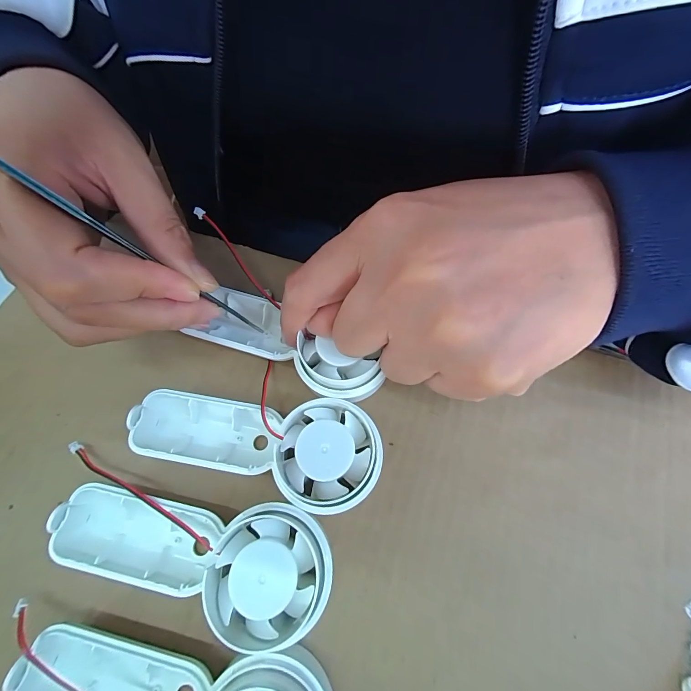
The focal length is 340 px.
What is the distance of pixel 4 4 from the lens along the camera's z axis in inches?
5.59

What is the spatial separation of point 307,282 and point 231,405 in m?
0.07

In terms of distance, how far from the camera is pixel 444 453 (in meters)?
0.16

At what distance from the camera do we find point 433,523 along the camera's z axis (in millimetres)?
151

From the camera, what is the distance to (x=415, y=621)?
13.8 cm

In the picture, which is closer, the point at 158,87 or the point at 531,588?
the point at 531,588

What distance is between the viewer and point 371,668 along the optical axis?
133mm

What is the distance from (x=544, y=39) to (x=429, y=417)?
146 mm

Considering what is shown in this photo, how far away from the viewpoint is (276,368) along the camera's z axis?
18.1cm

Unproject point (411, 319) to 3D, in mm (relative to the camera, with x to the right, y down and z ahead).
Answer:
(22, -8, 111)

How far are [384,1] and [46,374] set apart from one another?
0.744ft

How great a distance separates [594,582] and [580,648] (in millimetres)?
25

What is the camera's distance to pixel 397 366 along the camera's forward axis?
0.14m

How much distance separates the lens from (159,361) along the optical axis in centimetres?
18.3

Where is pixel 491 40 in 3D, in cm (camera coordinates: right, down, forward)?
(5.1, -10.6, 11.9)

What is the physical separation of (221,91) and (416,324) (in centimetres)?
13.9

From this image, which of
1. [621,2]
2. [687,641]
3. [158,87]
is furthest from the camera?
[158,87]

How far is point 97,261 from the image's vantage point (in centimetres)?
11.3

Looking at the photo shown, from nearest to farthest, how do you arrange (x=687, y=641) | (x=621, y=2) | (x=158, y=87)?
(x=621, y=2) < (x=687, y=641) < (x=158, y=87)

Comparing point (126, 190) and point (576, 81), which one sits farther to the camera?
point (126, 190)

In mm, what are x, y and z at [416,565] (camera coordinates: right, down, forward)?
(30, 93, 145)

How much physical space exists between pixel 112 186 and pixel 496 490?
207 millimetres

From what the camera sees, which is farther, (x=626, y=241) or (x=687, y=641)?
(x=687, y=641)
